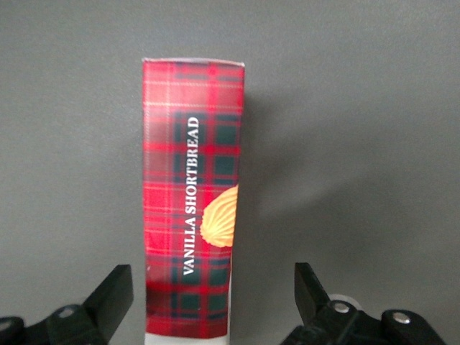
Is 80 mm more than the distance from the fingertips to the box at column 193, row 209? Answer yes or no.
Yes.
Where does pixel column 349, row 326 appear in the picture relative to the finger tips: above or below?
Below.
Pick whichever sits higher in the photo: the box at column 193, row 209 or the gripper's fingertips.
The box at column 193, row 209.
